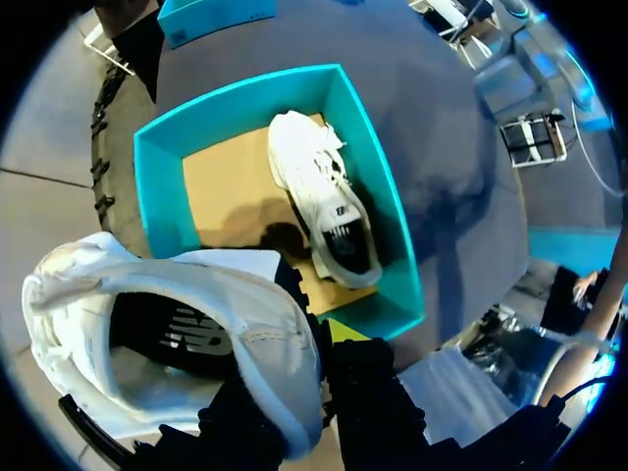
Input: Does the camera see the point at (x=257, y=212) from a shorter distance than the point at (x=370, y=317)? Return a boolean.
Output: false
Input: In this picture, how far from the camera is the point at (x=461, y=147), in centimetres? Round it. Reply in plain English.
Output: The z-distance from the camera to the point at (x=461, y=147) is 39 cm.
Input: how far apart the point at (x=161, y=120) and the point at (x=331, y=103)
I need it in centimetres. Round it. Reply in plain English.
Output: The distance separating the point at (x=161, y=120) and the point at (x=331, y=103) is roughly 25 cm.
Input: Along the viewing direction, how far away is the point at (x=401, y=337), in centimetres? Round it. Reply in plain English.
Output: The point at (x=401, y=337) lies at roughly 39 cm from the camera.
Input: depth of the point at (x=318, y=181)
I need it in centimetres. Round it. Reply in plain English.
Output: The z-distance from the camera to the point at (x=318, y=181) is 26 cm.
